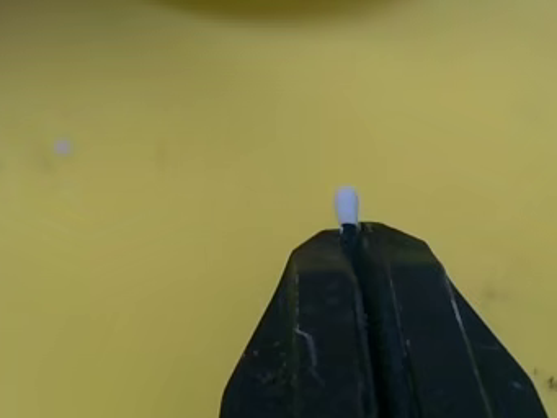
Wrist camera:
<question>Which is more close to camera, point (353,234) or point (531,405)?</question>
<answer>point (531,405)</answer>
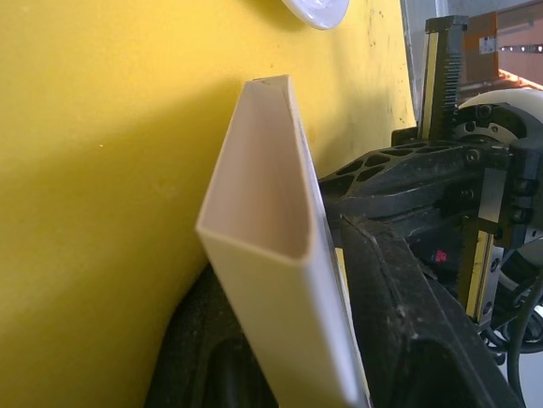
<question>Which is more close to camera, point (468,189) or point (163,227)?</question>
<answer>point (163,227)</answer>
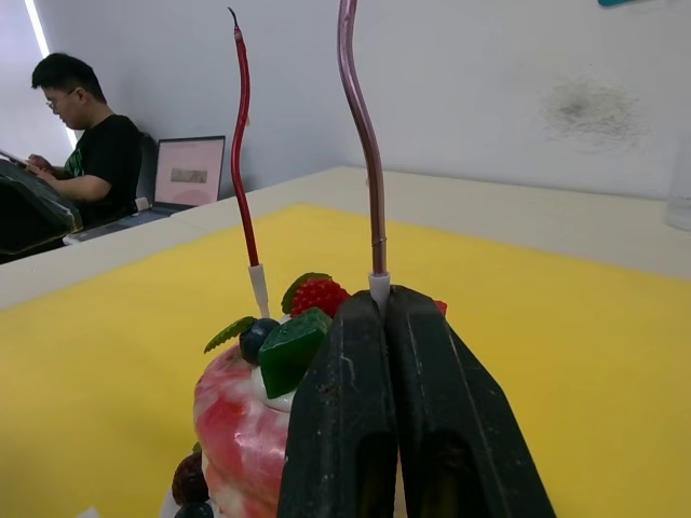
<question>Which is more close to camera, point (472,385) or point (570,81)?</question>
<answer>point (472,385)</answer>
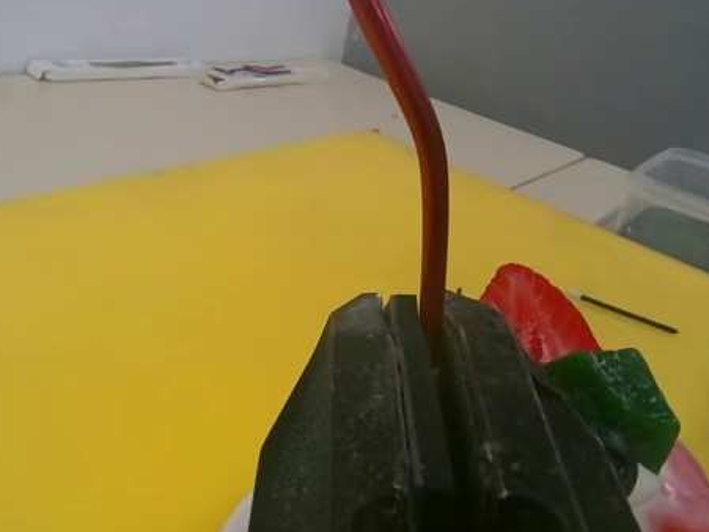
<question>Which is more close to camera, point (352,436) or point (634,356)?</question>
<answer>point (352,436)</answer>
